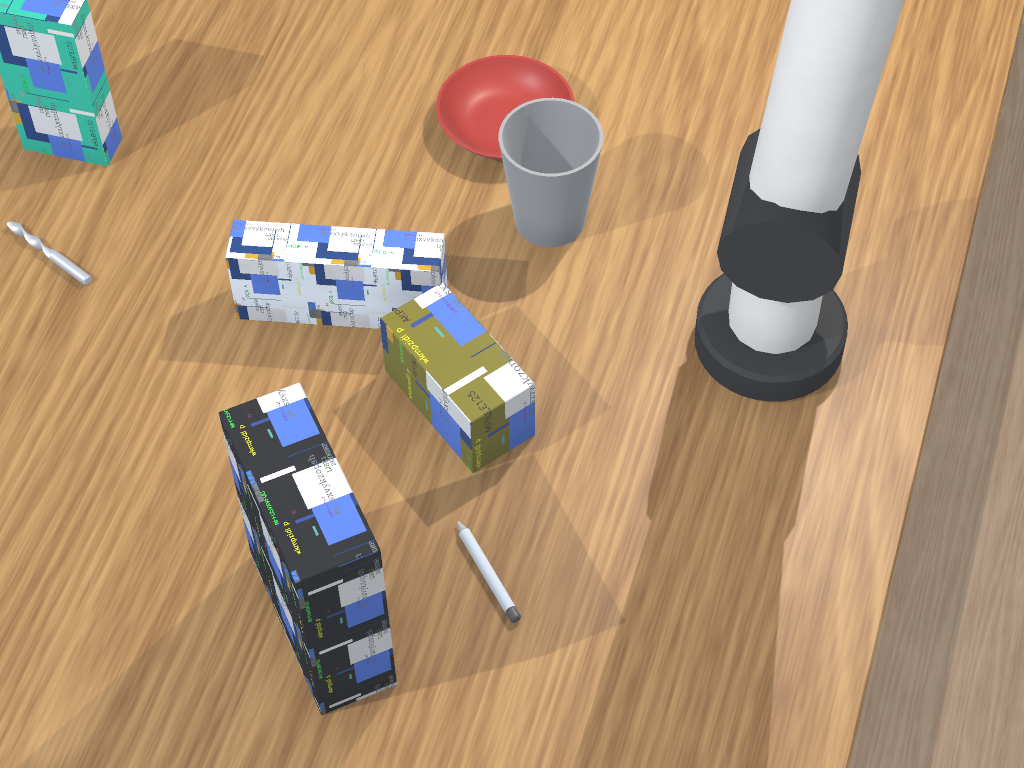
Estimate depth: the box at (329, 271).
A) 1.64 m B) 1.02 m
A
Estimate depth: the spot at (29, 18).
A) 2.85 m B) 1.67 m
B
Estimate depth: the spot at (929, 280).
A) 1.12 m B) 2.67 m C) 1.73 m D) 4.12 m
C
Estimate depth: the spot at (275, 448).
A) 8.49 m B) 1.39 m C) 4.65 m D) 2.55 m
B
